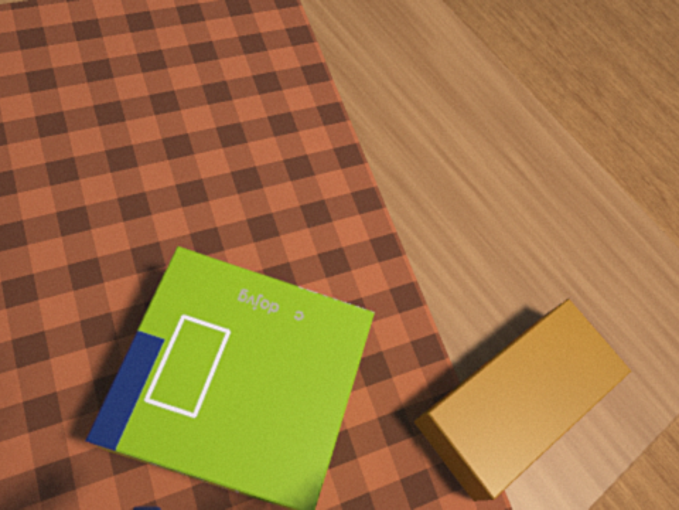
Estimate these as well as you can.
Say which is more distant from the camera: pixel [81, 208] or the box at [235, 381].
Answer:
pixel [81, 208]
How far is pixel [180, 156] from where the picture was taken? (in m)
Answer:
0.370
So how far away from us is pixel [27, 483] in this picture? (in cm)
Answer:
29.3
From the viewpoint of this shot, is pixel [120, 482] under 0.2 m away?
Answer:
No.
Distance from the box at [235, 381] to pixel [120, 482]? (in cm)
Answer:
8.1
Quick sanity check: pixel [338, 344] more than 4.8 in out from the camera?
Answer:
Yes.
